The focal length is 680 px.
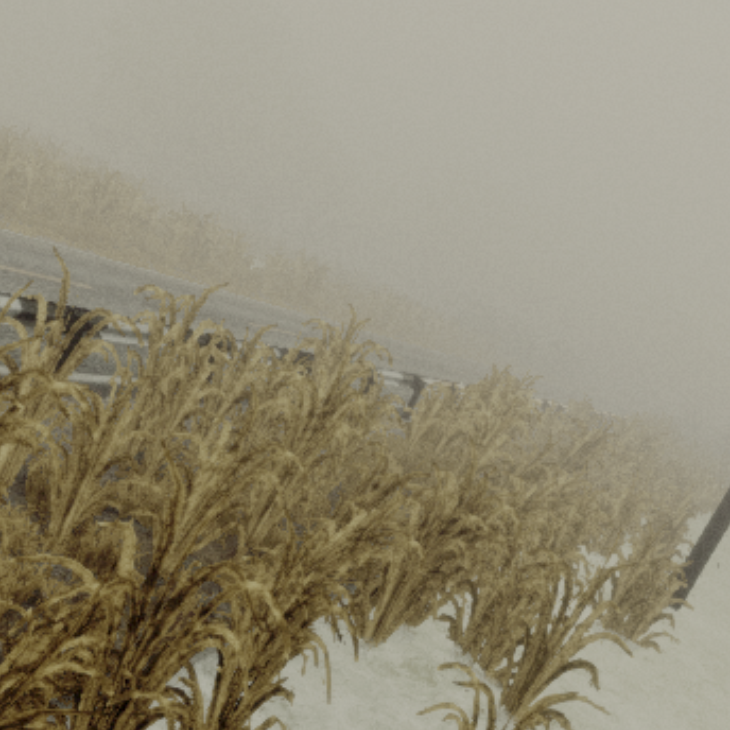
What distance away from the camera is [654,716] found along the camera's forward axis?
7373mm

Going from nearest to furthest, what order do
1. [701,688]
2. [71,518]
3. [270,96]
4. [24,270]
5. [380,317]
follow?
1. [71,518]
2. [701,688]
3. [24,270]
4. [380,317]
5. [270,96]

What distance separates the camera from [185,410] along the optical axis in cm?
622

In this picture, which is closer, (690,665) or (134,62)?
(690,665)

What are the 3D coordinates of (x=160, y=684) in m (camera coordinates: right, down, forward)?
(-0.89, 1.42, 3.03)

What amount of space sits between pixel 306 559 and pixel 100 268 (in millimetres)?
11192

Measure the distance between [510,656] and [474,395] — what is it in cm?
616

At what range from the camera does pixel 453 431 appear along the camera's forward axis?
10.1m

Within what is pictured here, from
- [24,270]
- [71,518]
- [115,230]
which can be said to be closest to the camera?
[71,518]

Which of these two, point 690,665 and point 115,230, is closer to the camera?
point 690,665

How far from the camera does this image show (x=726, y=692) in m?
9.04

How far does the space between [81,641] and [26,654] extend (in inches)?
25.3

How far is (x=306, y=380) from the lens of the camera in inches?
224

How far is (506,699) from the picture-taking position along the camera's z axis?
18.3ft

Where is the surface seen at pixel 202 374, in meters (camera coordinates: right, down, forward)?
(-1.41, 0.10, 6.17)

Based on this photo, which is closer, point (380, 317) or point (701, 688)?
point (701, 688)

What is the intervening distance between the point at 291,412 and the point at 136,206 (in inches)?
636

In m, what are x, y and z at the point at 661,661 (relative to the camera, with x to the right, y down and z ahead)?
(4.18, 4.17, 9.09)

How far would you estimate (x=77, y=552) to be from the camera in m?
4.71
